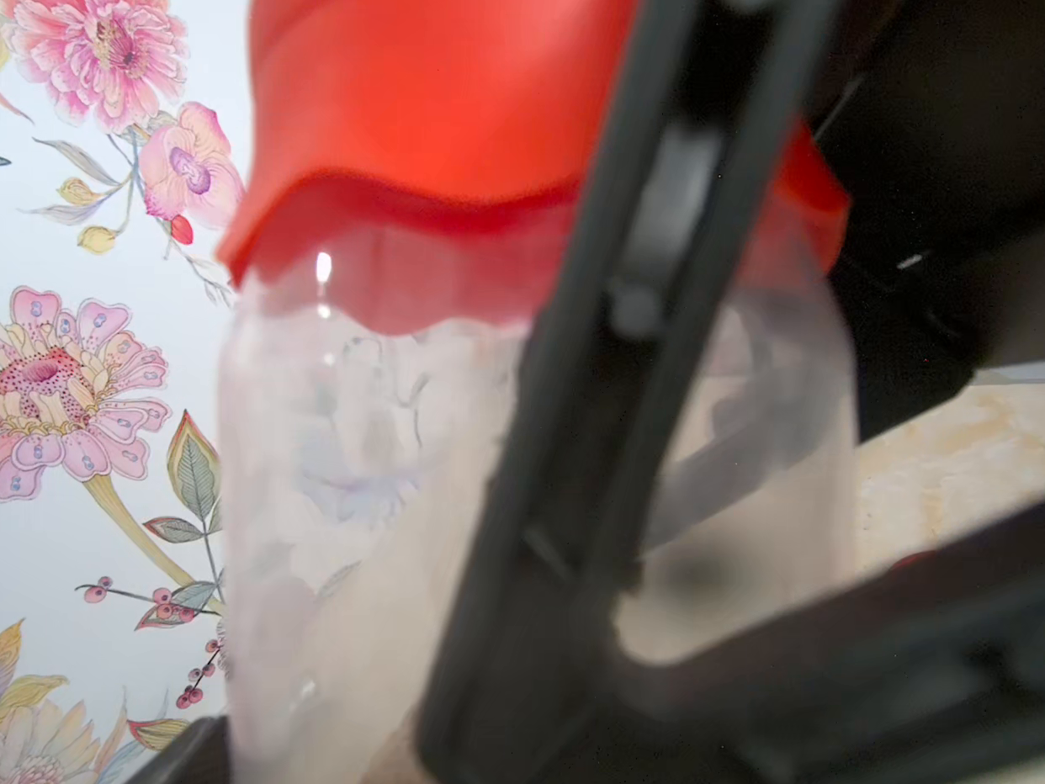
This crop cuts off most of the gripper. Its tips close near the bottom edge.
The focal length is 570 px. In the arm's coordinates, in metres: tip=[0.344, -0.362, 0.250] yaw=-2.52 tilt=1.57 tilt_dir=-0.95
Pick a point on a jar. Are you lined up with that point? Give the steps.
Jar: at (360, 505)
Going straight down, the gripper lands at: (498, 749)
Error right in the image ~ 0.002 m
Error up in the image ~ -0.004 m
Image right, in the arm's axes = (cos(yaw), sin(yaw)) = (cos(-2.52), sin(-2.52)) = (-0.813, -0.582)
Image up, in the arm's axes = (-sin(yaw), cos(yaw)) = (0.582, -0.813)
Move = error right * image right + error up * image up = 0.002 * (-0.813, -0.582) + (-0.004) * (0.582, -0.813) = (-0.004, 0.002) m
Goal = tip + move = (0.344, -0.362) + (-0.004, 0.002) = (0.340, -0.360) m
Length of the move = sqrt((-0.004)**2 + 0.002**2) = 0.004 m
Lined up (within 0.02 m)? 0.004 < 0.02, so yes
